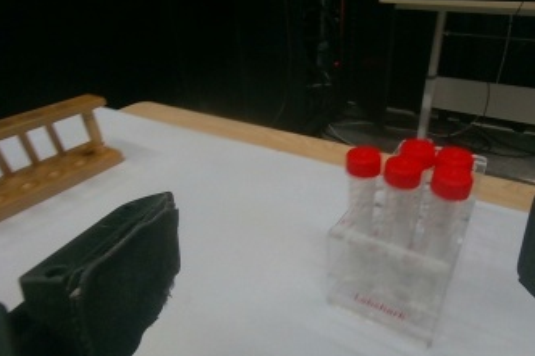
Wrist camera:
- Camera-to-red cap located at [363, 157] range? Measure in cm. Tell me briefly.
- Close to 19.9 centimetres.
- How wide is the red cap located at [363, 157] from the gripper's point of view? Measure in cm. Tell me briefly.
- 1.9 centimetres wide.
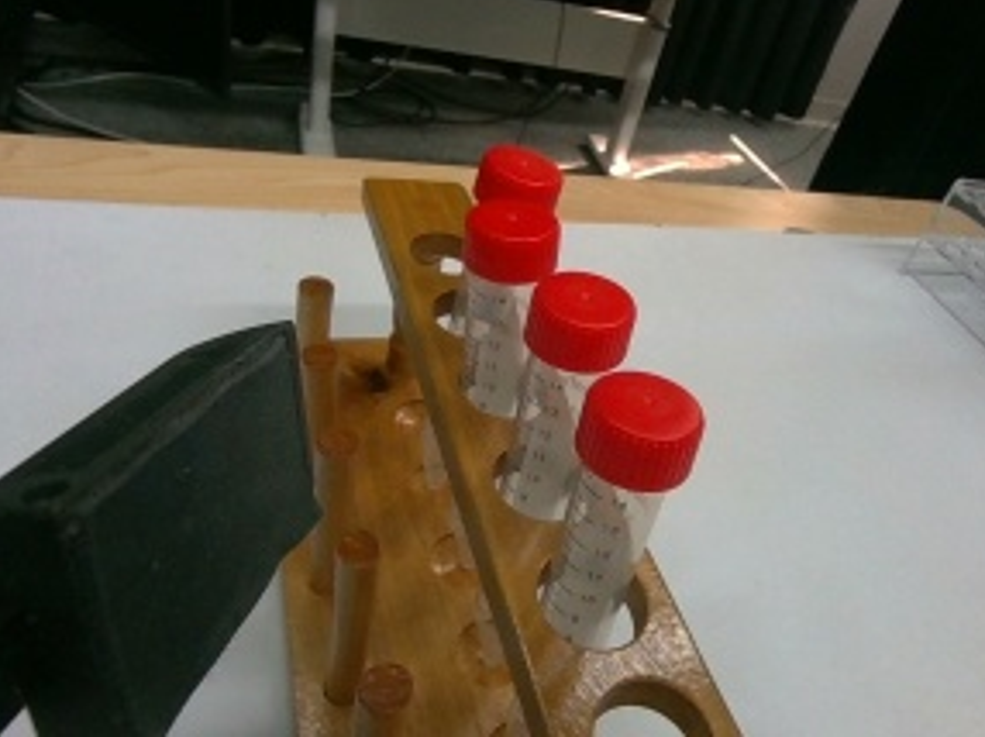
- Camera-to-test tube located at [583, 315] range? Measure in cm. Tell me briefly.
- Close to 14.2 centimetres.
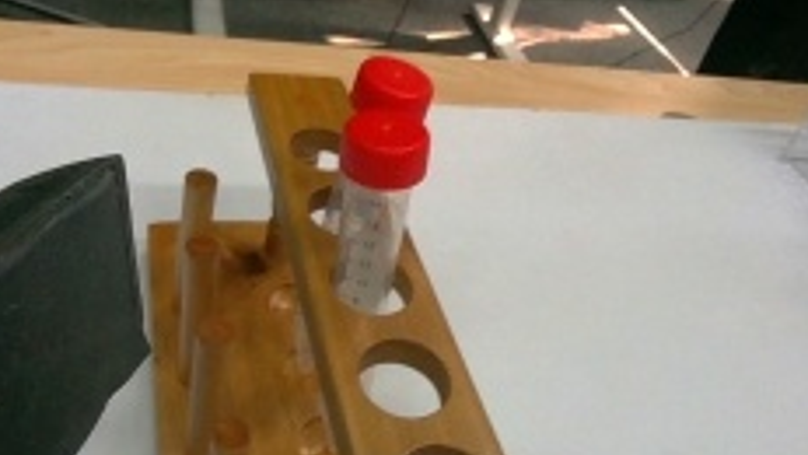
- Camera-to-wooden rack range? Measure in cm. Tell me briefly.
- Close to 23.4 centimetres.
